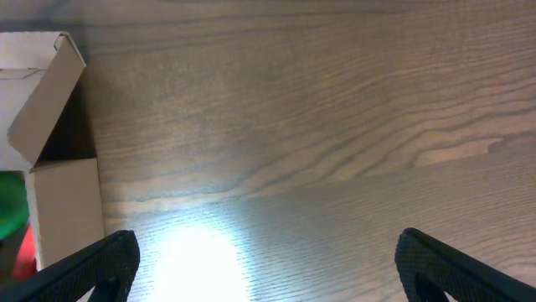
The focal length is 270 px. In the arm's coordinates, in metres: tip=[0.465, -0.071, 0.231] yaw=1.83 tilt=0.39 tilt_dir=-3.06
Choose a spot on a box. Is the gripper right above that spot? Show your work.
Box: pixel (38, 46)
Where the gripper would land: (252, 168)
Gap right in the picture ≈ -0.223 m
Gap up in the picture ≈ 0.131 m
Picture right, in the arm's axes = (cos(yaw), sin(yaw)) = (cos(1.83), sin(1.83)) = (-0.256, 0.967)
Picture up, in the arm's axes = (-sin(yaw), cos(yaw)) = (-0.967, -0.256)
Move = gap right × picture right + gap up × picture up = -0.223 × (-0.256, 0.967) + 0.131 × (-0.967, -0.256) = (-0.070, -0.249) m
New position = tip + move = (0.465, -0.071) + (-0.070, -0.249) = (0.395, -0.320) m
Length of the move = √((-0.070)² + (-0.249)²) = 0.259 m
Lined up (within 0.02 m)? 0.259 ≥ 0.02, so no
